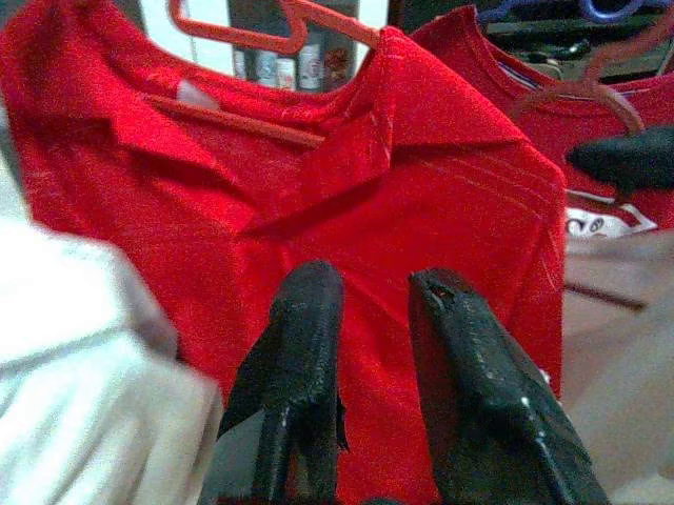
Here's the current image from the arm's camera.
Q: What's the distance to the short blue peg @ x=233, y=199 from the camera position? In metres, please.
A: I can't answer that: there isn't a short blue peg in the photo.
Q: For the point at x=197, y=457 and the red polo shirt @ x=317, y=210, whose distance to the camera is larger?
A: the red polo shirt @ x=317, y=210
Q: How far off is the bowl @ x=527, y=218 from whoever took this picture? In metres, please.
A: I can't answer that: there isn't a bowl in the photo.
